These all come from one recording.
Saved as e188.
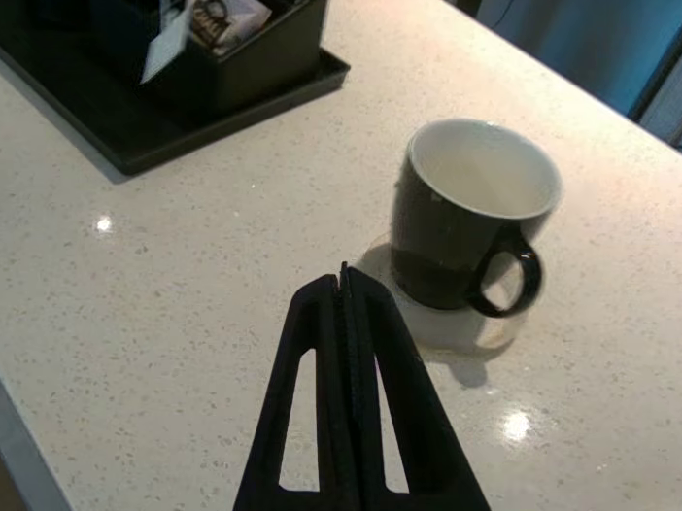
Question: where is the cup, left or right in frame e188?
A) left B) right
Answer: B)

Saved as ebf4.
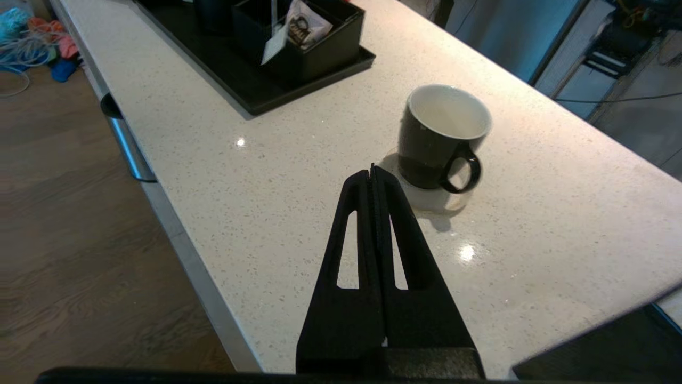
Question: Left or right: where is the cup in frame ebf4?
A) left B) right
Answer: B)

